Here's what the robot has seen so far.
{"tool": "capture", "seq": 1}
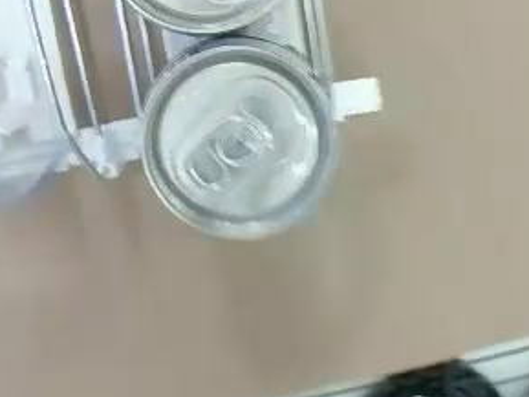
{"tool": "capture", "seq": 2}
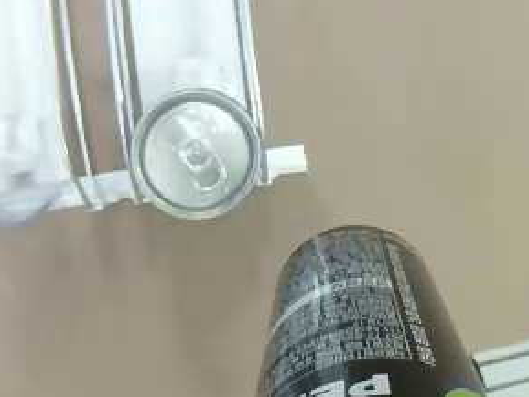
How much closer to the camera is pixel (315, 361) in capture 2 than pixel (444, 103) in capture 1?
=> 20.0 cm
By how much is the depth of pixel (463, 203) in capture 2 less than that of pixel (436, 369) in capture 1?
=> 6.9 cm
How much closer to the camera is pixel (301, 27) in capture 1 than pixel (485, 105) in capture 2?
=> 12.4 cm
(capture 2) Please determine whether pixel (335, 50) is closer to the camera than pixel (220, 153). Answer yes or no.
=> no
